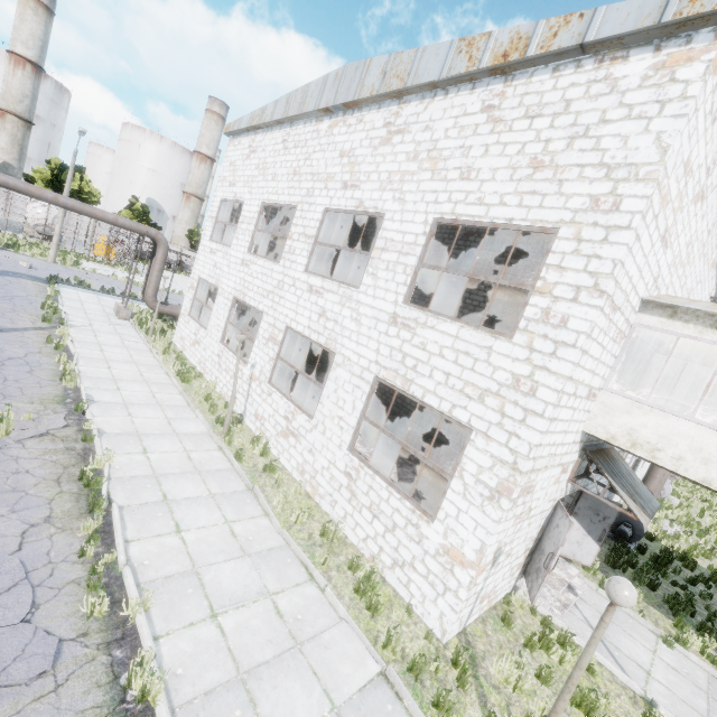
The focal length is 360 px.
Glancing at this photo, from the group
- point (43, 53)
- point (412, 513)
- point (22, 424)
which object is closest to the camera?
point (412, 513)

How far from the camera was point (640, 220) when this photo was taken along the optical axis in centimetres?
561

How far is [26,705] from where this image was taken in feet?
13.2

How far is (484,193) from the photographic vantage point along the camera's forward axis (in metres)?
7.54

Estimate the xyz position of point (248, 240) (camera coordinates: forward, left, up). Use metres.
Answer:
(14.95, 4.60, 4.93)

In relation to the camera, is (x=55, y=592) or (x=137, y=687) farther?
(x=55, y=592)

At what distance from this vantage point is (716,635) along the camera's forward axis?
993 cm

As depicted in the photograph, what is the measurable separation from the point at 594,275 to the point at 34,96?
11175 cm

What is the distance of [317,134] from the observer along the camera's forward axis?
12367 mm

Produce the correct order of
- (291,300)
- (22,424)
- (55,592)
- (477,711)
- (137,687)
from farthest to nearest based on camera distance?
1. (291,300)
2. (22,424)
3. (477,711)
4. (55,592)
5. (137,687)

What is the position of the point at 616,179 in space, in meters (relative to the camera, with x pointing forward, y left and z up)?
(5.87, -4.23, 2.93)

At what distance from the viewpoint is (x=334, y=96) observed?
11438 mm

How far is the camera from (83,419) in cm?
968

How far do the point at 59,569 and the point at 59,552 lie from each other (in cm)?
36

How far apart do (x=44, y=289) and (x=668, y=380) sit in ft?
105

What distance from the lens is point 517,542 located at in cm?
772

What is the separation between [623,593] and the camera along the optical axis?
4.13 m

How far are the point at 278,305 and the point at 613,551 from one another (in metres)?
14.6

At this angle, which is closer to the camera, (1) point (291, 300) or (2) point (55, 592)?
(2) point (55, 592)

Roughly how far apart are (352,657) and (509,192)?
885cm

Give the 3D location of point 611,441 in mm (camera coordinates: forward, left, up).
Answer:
(7559, -5326, -1760)

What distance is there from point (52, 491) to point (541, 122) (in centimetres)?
1189

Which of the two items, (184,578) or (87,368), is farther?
(87,368)
